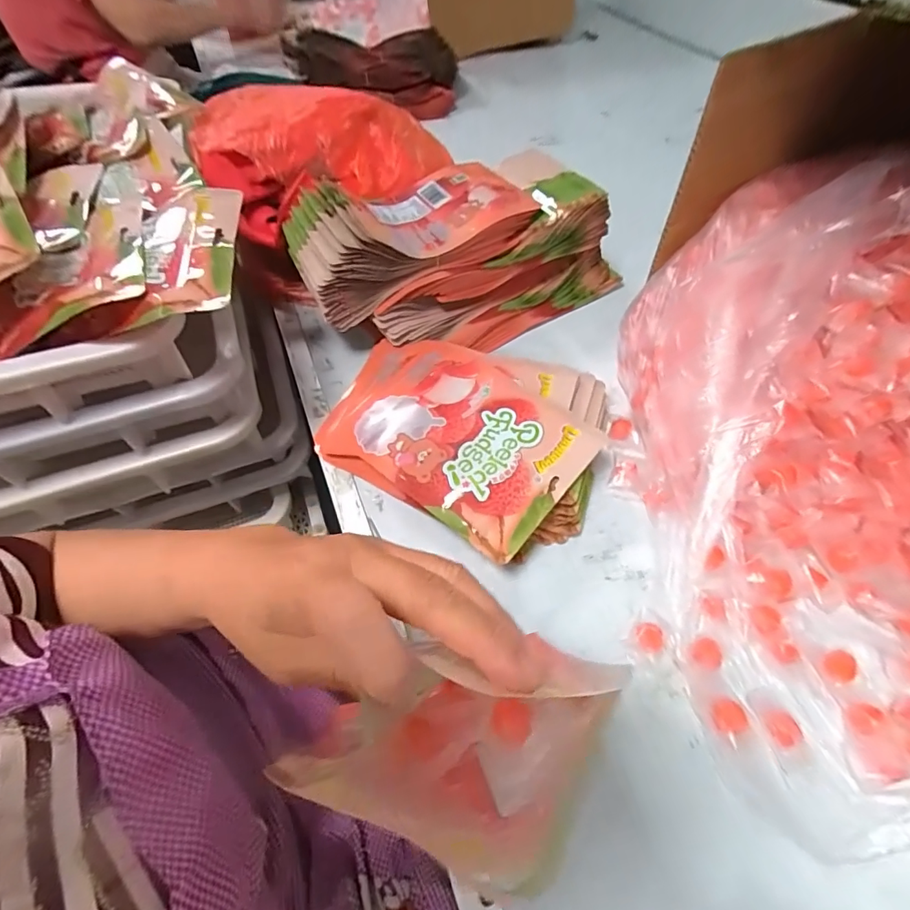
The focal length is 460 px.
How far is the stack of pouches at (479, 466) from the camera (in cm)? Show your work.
Edge pixels: (357, 376), (585, 513)
True span ≈ 25.7 cm
Span in pixels = sqrt((585 - 357)^2 + (513 - 376)^2) = 266 px
Distance from the camera = focal length * true span / span in pixels = 460 * 25.7 / 266 = 44.4 cm
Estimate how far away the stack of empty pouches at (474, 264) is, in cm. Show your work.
Edge pixels: (290, 257), (609, 219)
True span ≈ 38.3 cm
Span in pixels = sqrt((609 - 290)^2 + (257 - 219)^2) = 321 px
Distance from the camera = focal length * true span / span in pixels = 460 * 38.3 / 321 = 54.9 cm
